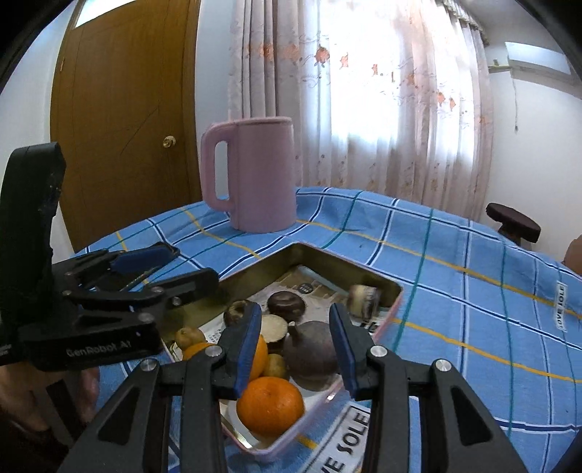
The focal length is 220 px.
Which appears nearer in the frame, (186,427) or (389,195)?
(186,427)

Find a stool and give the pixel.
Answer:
[513, 222]

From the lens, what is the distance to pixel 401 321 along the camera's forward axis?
0.217 meters

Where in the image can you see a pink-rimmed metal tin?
[389, 309]

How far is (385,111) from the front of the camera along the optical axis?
1039mm

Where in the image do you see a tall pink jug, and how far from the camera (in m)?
(251, 175), 0.374 m

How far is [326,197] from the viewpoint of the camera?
46.6cm

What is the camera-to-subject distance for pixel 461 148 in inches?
53.80

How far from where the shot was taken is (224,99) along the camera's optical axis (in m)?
0.749

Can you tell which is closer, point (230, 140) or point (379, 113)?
point (230, 140)

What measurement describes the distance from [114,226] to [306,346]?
1086 millimetres

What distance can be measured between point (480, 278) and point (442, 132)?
5.025ft

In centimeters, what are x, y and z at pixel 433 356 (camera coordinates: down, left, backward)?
(10.5, -13.8, -17.1)

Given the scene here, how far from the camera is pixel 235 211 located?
0.412 m

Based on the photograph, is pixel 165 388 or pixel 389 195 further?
pixel 389 195

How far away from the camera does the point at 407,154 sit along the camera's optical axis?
1148 millimetres

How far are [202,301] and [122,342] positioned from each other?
5.29 inches

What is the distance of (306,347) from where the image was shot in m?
0.149

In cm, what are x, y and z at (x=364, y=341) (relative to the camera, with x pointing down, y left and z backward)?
(3.7, -2.9, -8.3)

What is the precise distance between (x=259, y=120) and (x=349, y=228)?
25.1 centimetres
